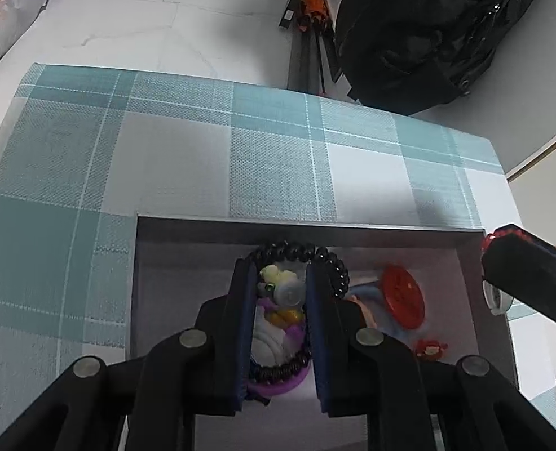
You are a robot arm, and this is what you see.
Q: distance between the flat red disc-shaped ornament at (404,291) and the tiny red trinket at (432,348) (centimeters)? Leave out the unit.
4.0

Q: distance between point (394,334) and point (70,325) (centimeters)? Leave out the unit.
17.7

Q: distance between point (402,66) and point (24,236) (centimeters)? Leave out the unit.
45.9

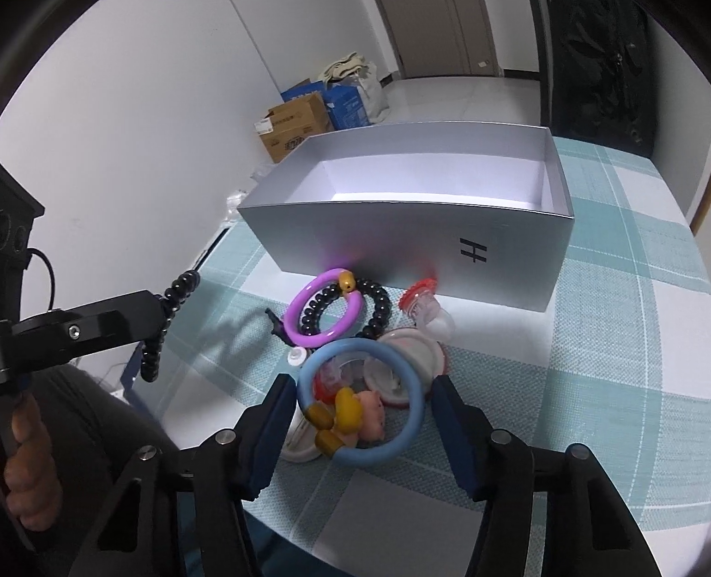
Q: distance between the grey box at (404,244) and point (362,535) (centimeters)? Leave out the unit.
13.7

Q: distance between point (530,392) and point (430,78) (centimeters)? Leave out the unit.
255.2

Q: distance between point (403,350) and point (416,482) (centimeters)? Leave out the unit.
6.5

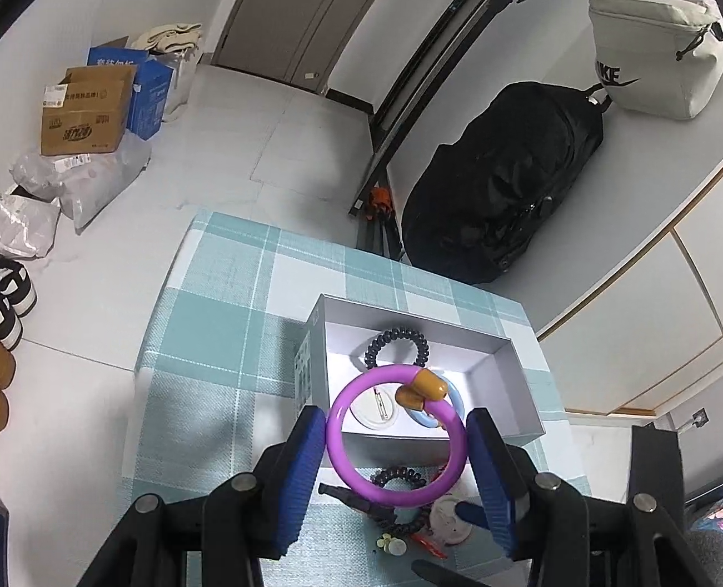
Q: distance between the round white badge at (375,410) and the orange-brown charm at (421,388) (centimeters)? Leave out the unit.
15.0

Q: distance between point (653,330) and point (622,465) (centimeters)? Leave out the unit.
95.6

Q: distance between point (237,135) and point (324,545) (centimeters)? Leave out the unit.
150.6

